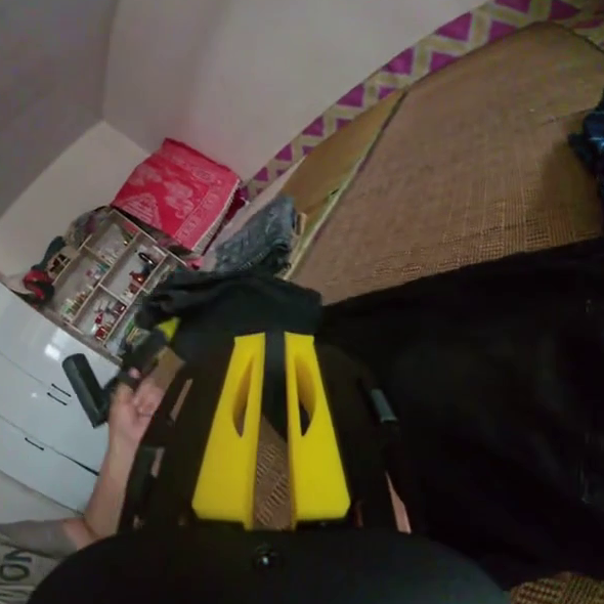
Input: Estimate the distance from the camera to the point at 208,165. Report lengths in m.
Output: around 3.02 meters
Input: I need to know: is the point at 75,308 over 1.6 meters from the camera?
Output: yes
Input: The point at 119,254 vs the point at 322,127: is the first one farther from the camera?
Output: yes
Input: Find which of the point at 465,121 and the point at 298,137 lies farther from the camera.
Output: the point at 298,137
